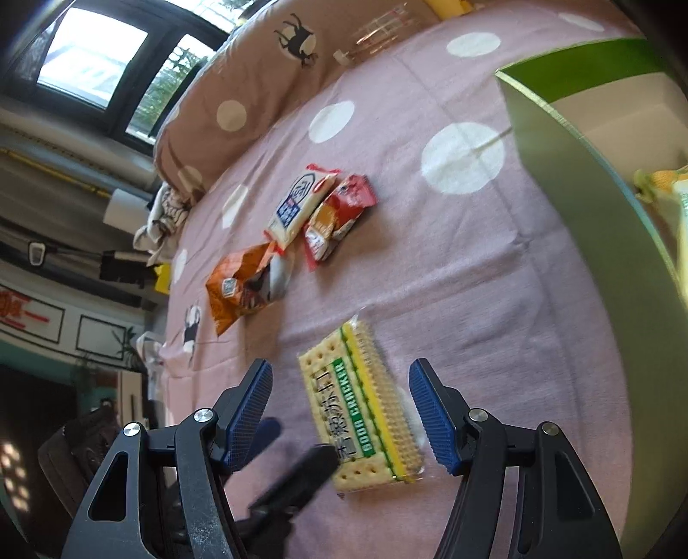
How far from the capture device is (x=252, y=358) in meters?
0.245

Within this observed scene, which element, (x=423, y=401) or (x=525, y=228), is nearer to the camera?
(x=423, y=401)

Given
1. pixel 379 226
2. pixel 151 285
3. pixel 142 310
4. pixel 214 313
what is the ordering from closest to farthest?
pixel 379 226 → pixel 214 313 → pixel 151 285 → pixel 142 310

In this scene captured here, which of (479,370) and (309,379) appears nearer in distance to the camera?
(479,370)

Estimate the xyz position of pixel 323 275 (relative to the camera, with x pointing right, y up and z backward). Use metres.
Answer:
(-0.015, 0.015, -0.213)

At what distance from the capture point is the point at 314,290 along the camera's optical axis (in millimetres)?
214

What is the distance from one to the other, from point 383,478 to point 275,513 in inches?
2.42

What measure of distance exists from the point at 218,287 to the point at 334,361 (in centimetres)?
12.4

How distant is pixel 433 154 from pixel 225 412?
0.673 ft

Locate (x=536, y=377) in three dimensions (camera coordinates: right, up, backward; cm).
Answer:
(9.5, -4.1, -9.9)

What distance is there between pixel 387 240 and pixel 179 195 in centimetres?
62.0

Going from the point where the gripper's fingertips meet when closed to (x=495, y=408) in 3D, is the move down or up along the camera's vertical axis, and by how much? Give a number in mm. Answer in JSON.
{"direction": "down", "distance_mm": 21}

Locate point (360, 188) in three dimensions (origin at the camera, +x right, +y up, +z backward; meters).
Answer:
(0.014, 0.077, -0.183)

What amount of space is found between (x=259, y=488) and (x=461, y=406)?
21.6cm

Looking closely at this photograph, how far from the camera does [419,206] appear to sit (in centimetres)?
17.1

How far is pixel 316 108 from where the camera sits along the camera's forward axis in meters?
0.302

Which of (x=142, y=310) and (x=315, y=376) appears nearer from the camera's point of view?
(x=315, y=376)

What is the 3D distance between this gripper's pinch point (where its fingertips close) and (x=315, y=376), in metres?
0.046

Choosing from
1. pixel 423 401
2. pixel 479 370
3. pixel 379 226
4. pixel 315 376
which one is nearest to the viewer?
pixel 423 401

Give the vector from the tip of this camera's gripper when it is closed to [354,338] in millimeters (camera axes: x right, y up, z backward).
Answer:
(7, 10, -28)

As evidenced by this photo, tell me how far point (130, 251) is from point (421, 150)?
1.444 m

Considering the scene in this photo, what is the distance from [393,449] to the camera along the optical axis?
0.120 m

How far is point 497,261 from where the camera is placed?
128 mm

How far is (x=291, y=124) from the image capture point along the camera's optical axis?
0.335 metres

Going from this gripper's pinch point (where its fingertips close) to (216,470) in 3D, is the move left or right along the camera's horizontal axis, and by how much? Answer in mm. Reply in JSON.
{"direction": "left", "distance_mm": 38}

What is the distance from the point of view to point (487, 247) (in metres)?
0.133

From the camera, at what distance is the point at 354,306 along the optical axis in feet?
0.604
